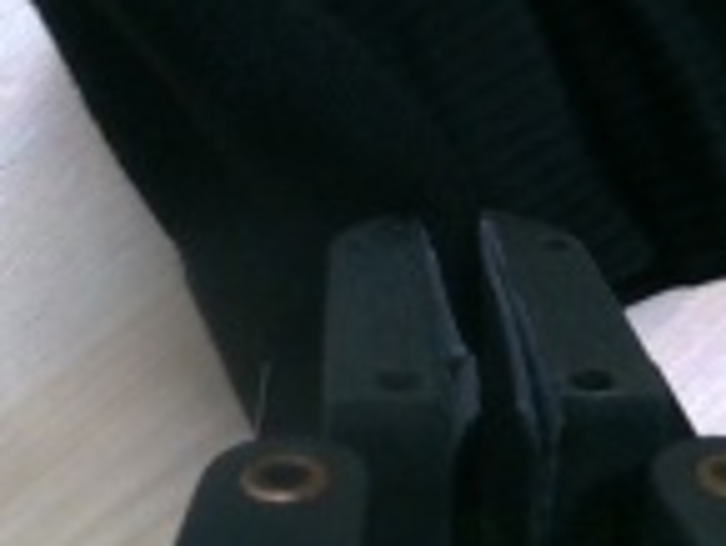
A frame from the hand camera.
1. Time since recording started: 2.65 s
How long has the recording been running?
2.65 s
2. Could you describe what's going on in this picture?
A dark two-fingered gripper points towards a piece of black fabric, part of which looks ribbed. The fabric lies on a pale surface with faint wood-like streaks. The picture is somewhat blurry.
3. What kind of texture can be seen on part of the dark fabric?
Ribbed, with fine parallel lines
4. Q: distance between the spot at (342, 373) and the point @ (483, 12)? In centimetres, please. No need to be exact. Just the number.
8
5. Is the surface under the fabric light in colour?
Yes, it's pale
